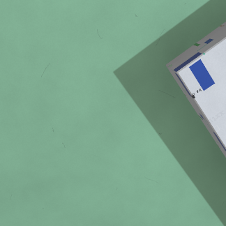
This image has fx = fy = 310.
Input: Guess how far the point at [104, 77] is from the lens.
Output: 24.1 cm.
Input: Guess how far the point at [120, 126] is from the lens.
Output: 25.4 cm.
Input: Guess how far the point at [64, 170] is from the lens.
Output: 26.2 cm.
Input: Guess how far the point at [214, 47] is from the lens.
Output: 20.7 cm.
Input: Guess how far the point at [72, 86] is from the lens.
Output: 24.1 cm.
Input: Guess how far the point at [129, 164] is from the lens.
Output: 26.5 cm.
